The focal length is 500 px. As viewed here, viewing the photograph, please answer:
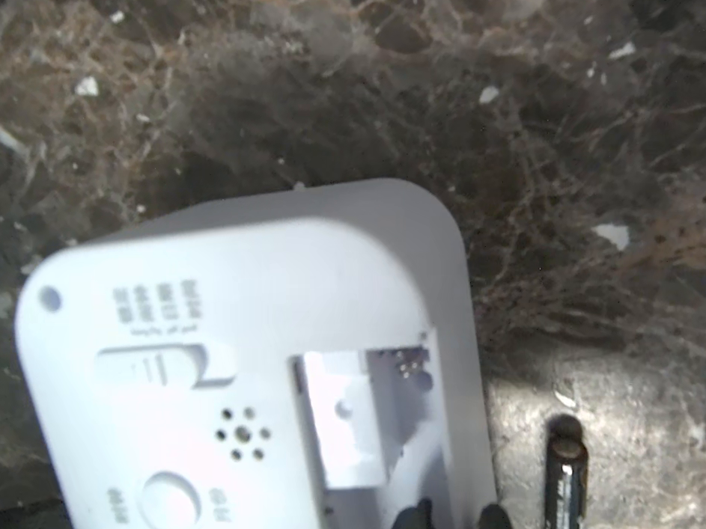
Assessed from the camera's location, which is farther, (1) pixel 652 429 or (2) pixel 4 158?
(2) pixel 4 158

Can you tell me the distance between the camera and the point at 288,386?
8.7 centimetres

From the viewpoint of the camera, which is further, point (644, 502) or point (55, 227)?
point (55, 227)

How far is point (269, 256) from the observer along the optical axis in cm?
8.3

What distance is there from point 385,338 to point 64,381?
0.062 metres

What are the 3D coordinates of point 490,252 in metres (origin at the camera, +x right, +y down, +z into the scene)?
(0.033, -0.003, 0.115)

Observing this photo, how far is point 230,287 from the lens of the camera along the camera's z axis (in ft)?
0.283

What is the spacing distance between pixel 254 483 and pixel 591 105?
0.095m

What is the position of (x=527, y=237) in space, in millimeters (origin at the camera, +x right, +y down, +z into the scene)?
(41, -6, 112)

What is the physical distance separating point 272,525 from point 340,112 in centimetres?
8.0

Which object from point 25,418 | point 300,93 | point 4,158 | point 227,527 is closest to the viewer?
point 227,527

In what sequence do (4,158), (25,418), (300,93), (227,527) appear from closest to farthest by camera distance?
(227,527) < (300,93) < (4,158) < (25,418)

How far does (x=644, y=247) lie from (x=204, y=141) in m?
0.108

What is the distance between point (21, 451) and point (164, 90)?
0.119 m

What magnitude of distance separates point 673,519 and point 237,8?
6.18 inches

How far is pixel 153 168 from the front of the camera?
0.457 feet

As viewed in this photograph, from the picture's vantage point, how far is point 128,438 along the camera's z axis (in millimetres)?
102

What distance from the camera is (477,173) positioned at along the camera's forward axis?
11.2 cm

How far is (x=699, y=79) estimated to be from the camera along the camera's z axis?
91 mm

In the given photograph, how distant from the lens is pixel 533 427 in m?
0.123

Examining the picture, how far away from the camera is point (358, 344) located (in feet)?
0.266

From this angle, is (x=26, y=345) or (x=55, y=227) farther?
(x=55, y=227)

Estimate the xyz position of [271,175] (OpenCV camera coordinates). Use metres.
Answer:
(-0.019, -0.021, 0.129)
